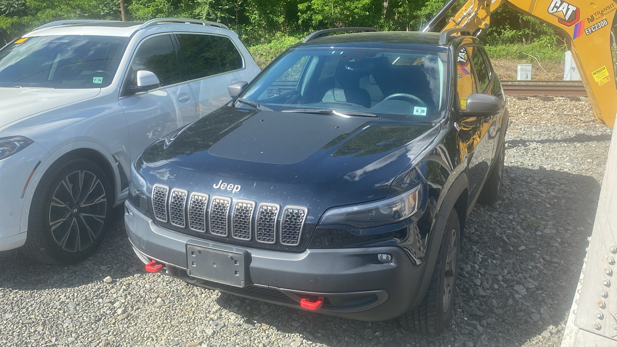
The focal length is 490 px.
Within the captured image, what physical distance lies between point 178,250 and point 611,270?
213 centimetres

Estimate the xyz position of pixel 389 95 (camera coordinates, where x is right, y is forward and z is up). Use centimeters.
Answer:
(59, 359, 57)

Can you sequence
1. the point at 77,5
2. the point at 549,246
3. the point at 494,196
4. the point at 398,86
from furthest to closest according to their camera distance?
the point at 77,5 > the point at 494,196 > the point at 549,246 > the point at 398,86

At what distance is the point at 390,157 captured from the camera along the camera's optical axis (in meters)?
2.69

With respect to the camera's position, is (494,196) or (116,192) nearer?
(116,192)

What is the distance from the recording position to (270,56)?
71.2 ft

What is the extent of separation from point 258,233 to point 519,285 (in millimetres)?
2199

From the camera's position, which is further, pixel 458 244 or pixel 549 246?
pixel 549 246

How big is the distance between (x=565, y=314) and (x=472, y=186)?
40.7 inches

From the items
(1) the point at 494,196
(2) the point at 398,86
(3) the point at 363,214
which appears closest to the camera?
(3) the point at 363,214

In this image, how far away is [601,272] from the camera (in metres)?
2.30

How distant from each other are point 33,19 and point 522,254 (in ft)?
104

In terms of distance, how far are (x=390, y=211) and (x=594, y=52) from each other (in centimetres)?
628

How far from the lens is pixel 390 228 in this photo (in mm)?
2400

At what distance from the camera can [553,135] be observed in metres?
8.31

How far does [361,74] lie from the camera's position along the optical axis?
148 inches

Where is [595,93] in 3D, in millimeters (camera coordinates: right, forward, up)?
(4270, 7348, 1183)

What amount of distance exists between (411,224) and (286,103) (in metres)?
1.67

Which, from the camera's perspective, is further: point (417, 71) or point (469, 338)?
point (417, 71)

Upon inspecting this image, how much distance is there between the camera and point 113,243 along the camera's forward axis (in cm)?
428

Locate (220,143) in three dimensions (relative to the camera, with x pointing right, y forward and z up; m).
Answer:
(-0.54, 3.03, 0.19)

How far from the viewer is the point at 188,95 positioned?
5098mm

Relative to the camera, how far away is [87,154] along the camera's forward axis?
395 centimetres
